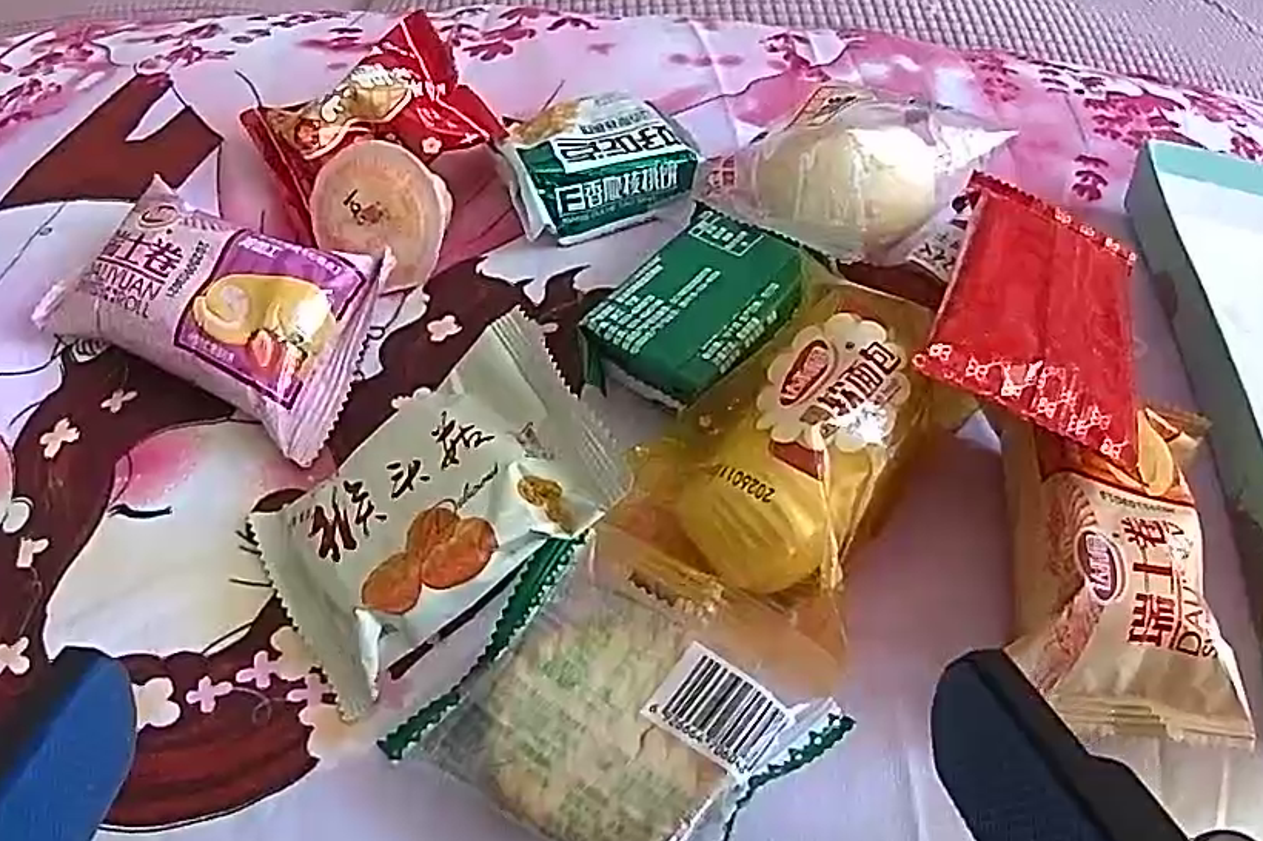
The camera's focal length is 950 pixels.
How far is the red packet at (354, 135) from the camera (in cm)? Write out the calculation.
Real span ≈ 7.4 cm
Edge pixels: (279, 181), (456, 74)
Apparent span = √((456 - 279)² + (181 - 74)²) = 207 px
Depth = focal length × real span / apparent span = 950 × 7.4 / 207 = 34.0 cm
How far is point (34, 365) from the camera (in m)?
0.276
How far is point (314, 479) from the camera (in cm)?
24.9
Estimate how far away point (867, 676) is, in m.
0.197
